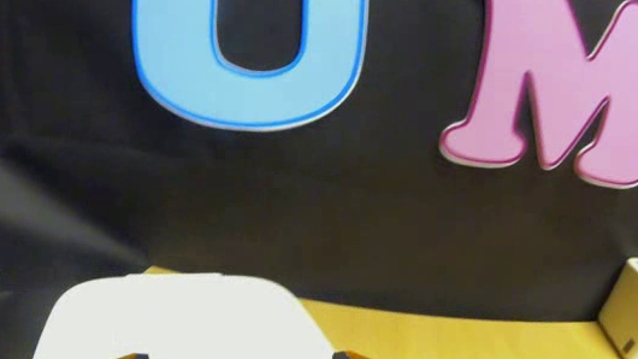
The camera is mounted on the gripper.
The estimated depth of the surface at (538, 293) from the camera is 57.6 centimeters.
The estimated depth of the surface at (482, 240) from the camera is 52.7 centimeters.
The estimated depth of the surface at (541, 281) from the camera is 56.2 centimeters.
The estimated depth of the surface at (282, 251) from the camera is 56.5 centimeters.
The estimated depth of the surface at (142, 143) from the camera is 49.2 centimeters.
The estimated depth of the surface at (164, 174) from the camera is 51.3 centimeters.
